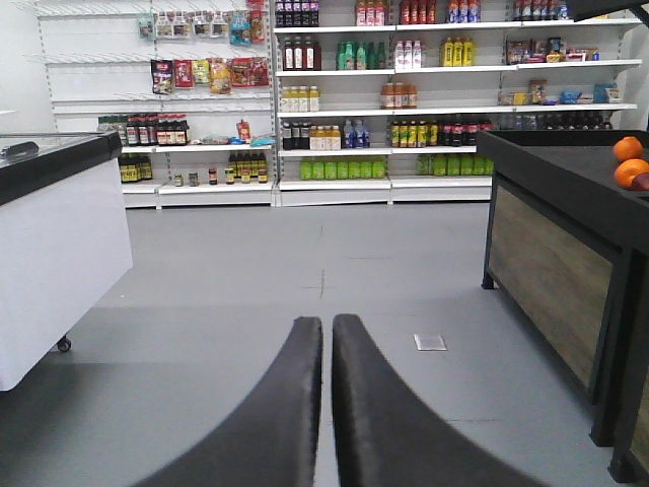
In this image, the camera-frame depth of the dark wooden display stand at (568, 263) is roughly 1.54 m.
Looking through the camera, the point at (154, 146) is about 3.91 m away.
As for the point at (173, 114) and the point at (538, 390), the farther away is the point at (173, 114).
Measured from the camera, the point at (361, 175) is 4.07 m away.
